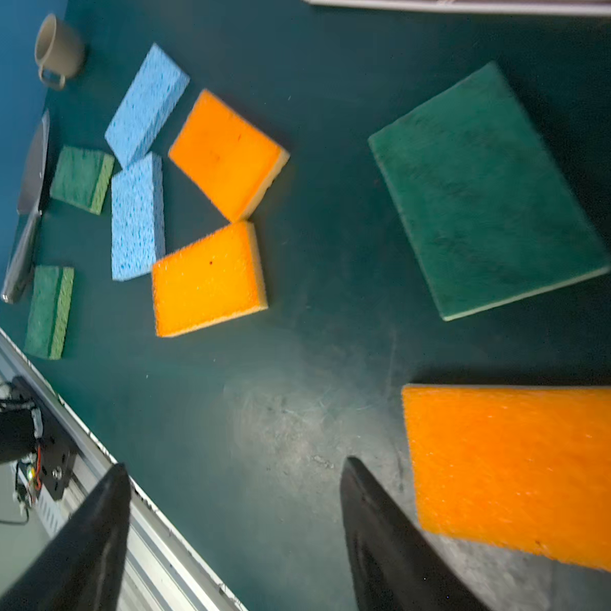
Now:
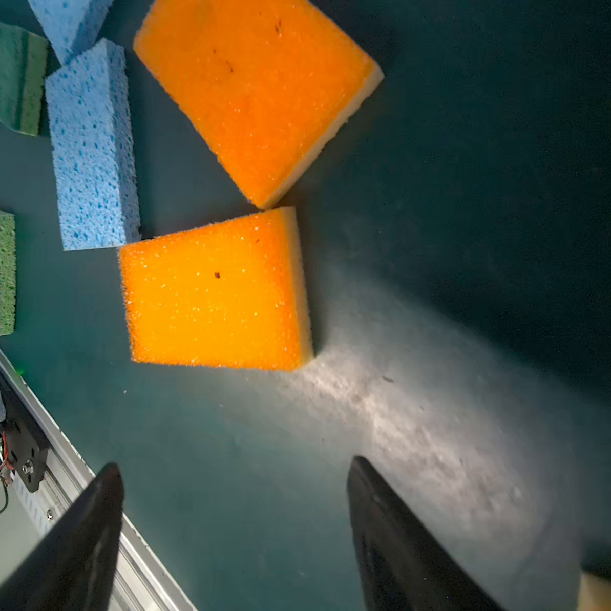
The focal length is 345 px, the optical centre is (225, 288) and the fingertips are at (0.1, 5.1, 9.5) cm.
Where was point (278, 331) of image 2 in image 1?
[246, 287]
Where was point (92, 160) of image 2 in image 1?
[138, 218]
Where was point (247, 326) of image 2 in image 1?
[228, 289]
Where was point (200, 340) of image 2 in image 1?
[200, 307]
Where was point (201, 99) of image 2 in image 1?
[203, 174]
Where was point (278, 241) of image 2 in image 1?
[244, 236]
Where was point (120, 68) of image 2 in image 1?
[158, 168]
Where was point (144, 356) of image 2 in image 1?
[164, 330]
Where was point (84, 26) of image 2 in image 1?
[139, 147]
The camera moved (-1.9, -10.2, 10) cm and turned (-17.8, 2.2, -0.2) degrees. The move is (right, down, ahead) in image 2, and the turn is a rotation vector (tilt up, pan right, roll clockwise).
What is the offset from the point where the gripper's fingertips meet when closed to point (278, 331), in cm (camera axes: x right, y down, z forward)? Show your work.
In image 1: (246, 287)
Lens distortion: small
With the camera's turn undone = (246, 287) rotated by (17.8, -2.2, 0.2) degrees = (234, 176)
Shift in y = 176 - 331 = -155 px
Pixels from centre = 176 - 288 = -112 px
Depth = (focal length * move down - pixels from centre * move ahead) / shift = (345 * (-10.2) - (-112) * 10) / (-155) = (-3519 - (-1120)) / (-155) = -2399 / (-155) = 15.5 cm
Right of the camera = (x - centre x) * depth / focal length = (278 - 225) * 15.5 / 345 = 2.4 cm
Down from the camera = (y - centre y) * depth / focal length = (331 - 288) * 15.5 / 345 = 1.9 cm
From the fingertips = (right, down, depth) - fingertips = (2.4, 1.9, 15.5) - (0.1, 5.1, 9.5) = (2.3, -3.2, 6.0) cm
If I closed now, would that point be between the fingertips? no
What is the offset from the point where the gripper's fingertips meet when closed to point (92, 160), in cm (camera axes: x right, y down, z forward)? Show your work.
In image 1: (138, 218)
Lens distortion: small
With the camera's turn undone = (138, 218) rotated by (17.8, -2.2, 0.2) degrees = (112, 93)
Shift in y = 93 - 160 = -67 px
Pixels from centre = 93 - 288 = -195 px
Depth = (focal length * move down - pixels from centre * move ahead) / shift = (345 * (-10.2) - (-195) * 10) / (-67) = (-3519 - (-1950)) / (-67) = -1569 / (-67) = 23.4 cm
Right of the camera ≈ -9.0 cm
Down from the camera ≈ -8.1 cm
From the fingertips = (right, down, depth) - fingertips = (-9.0, -8.1, 23.4) - (0.1, 5.1, 9.5) = (-9.1, -13.2, 13.9) cm
If I closed now, would that point be between the fingertips? no
